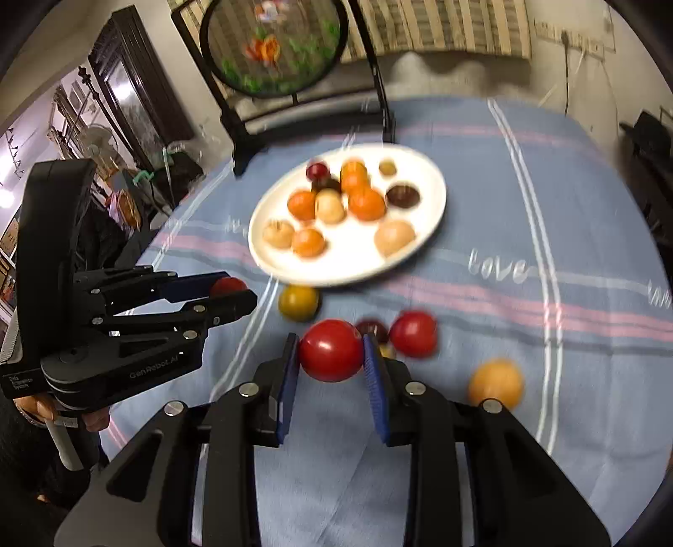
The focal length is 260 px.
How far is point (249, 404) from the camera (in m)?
0.071
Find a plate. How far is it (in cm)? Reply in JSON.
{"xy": [433, 211], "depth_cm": 25.9}
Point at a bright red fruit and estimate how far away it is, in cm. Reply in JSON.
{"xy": [331, 350], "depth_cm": 10.9}
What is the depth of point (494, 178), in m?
0.282
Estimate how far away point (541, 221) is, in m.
0.223
